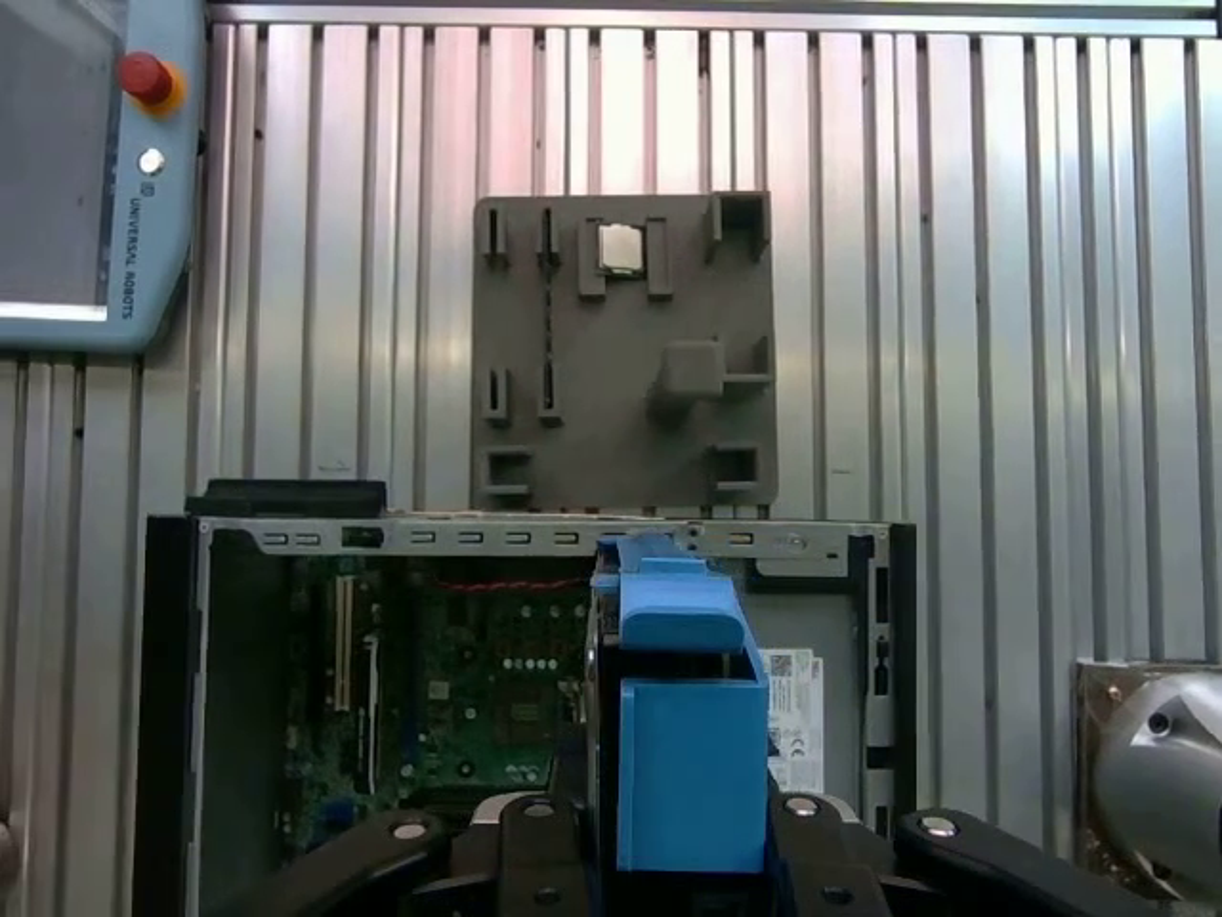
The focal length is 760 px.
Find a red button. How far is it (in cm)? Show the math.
Position in the image: (146, 77)
Opposite edges: (119, 78), (172, 78)
Apparent size = 172 - 119 = 53 px
Actual size: about 3.2 cm
Distance from the camera = focal length * actual size / apparent size = 760 * 3.2 / 53 = 45.9 cm
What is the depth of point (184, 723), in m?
0.347
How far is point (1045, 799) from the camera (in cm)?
52.2
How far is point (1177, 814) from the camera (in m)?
0.459
